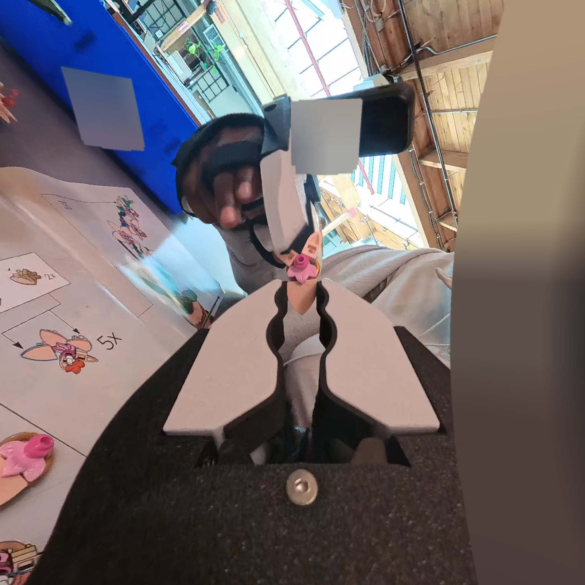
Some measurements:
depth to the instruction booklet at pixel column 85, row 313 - 17 centimeters
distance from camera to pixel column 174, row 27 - 451 centimeters
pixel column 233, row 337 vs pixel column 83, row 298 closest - pixel column 233, row 337
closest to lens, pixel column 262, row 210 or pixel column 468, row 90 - pixel column 262, row 210
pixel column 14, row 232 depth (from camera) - 17 centimeters
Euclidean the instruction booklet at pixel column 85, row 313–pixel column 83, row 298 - 1 centimeter
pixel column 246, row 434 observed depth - 7 centimeters
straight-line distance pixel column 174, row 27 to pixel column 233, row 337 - 638 centimeters
